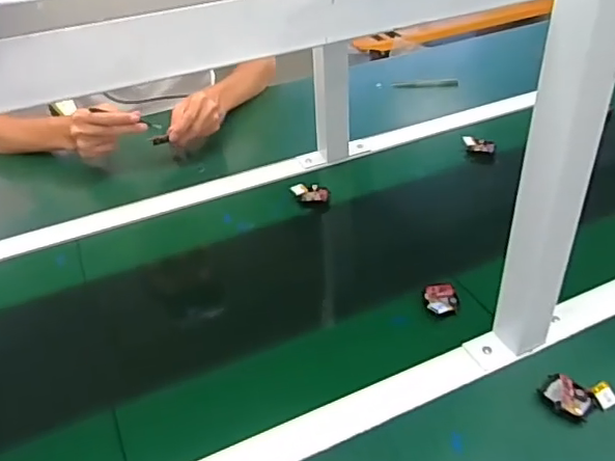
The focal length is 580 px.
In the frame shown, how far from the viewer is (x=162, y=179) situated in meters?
0.926

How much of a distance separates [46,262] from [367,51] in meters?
2.129

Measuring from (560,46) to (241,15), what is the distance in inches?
9.81

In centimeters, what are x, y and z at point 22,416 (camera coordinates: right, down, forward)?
(-34.5, 22.1, 72.5)

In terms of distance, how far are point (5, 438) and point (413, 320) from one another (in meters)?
0.507

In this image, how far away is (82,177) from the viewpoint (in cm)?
97.8

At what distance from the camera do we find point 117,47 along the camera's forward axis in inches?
12.20

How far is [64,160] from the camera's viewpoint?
100.3cm

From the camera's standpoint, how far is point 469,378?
22.93 inches

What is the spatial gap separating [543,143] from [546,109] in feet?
0.097

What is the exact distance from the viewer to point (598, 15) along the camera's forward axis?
1.289 feet

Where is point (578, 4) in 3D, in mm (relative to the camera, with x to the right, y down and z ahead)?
(192, -162, 403)

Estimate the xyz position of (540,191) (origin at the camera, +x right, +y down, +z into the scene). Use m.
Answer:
(0.201, -0.036, 0.501)

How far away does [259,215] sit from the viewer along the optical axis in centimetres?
83.5

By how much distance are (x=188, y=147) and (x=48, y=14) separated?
0.692 meters

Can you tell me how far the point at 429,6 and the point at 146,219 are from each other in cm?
56.7

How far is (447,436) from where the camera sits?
1.762 ft

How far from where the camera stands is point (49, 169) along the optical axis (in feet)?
3.242

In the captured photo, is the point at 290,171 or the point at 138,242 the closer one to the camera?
the point at 138,242
